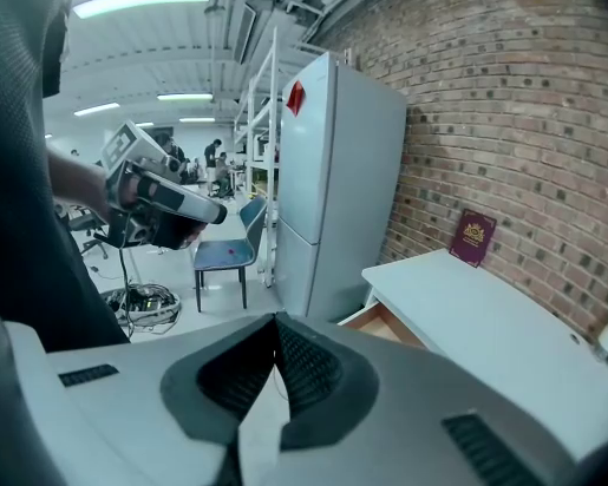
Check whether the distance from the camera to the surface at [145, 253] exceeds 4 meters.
No.
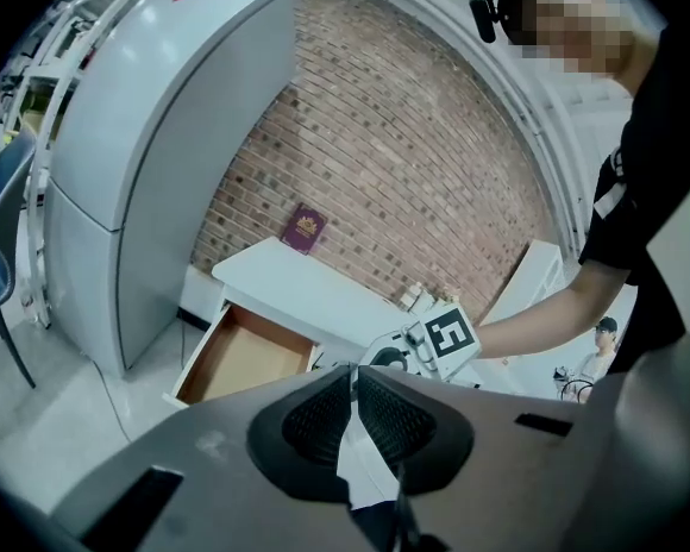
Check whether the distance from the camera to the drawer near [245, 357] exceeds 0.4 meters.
Yes.
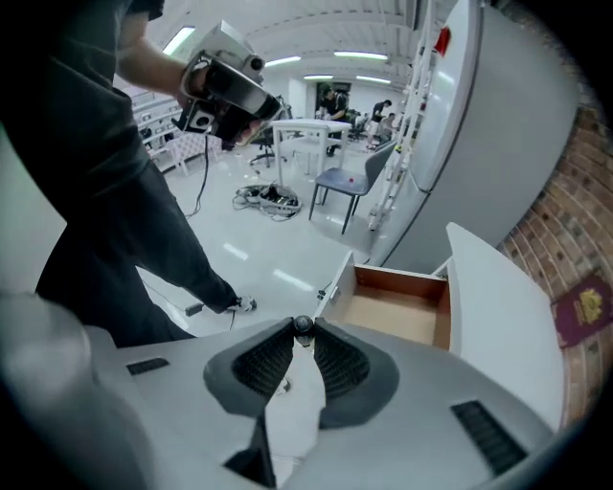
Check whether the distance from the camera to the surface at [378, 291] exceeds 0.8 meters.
No.
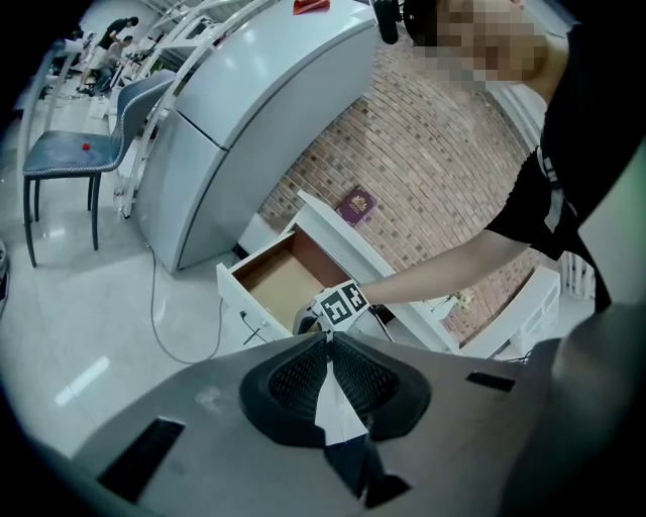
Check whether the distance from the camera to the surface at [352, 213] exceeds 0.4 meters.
Yes.
